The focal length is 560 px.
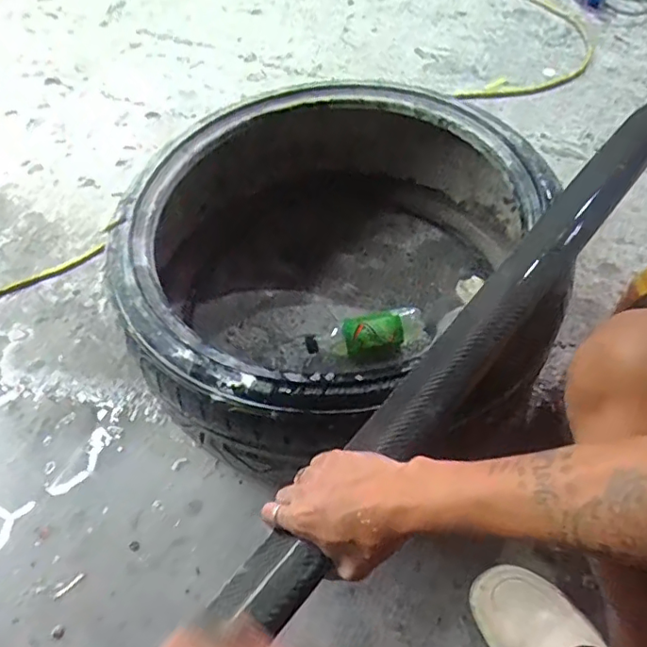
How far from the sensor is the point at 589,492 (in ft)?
1.13

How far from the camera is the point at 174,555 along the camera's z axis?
30.01 inches

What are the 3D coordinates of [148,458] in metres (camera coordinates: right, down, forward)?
(-0.266, 0.206, 0.853)

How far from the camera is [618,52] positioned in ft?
4.39

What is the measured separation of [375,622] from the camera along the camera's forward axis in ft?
2.28

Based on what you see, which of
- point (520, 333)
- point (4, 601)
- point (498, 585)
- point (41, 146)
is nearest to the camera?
point (520, 333)

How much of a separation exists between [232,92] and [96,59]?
1.498ft

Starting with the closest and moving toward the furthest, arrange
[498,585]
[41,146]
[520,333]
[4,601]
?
[520,333] < [498,585] < [4,601] < [41,146]

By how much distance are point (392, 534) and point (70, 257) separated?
967mm

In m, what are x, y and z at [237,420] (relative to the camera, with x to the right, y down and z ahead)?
(-0.096, 0.108, 0.626)

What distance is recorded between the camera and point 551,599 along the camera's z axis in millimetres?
649

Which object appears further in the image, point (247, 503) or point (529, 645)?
point (247, 503)

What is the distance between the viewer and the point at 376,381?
604mm

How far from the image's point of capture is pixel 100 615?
726 mm

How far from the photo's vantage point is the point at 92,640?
0.71 meters

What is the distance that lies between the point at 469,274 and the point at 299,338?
324 millimetres

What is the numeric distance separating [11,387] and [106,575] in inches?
14.79

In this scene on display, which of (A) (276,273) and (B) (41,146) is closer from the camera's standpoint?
(A) (276,273)

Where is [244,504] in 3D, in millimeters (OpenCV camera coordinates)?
(-111, 255, 790)

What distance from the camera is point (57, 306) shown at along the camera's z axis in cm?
103.8

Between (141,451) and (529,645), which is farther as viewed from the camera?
(141,451)

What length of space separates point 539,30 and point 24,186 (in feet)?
4.65

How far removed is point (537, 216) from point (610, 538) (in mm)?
494
